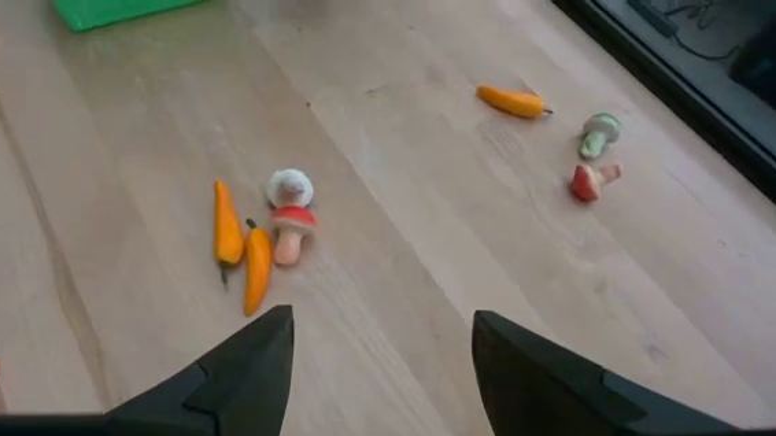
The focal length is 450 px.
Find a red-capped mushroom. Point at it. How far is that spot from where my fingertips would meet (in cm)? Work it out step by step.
Where the fingertips would meet: at (390, 325), depth ≈ 10.9 cm
Red-capped mushroom: at (588, 178), depth ≈ 31.7 cm
Ahead = object depth - fingertip depth = 31.7 - 10.9 = 20.8 cm
Right of the fingertips ≈ 16.3 cm
Down from the fingertips ≈ -6.9 cm
Distance = sqrt(ahead^2 + right^2 + down^2) = sqrt(20.8^2 + 16.3^2 + (-6.9)^2) = 27.3 cm
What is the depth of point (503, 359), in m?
0.088
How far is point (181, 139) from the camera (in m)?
0.304
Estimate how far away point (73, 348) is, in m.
0.231
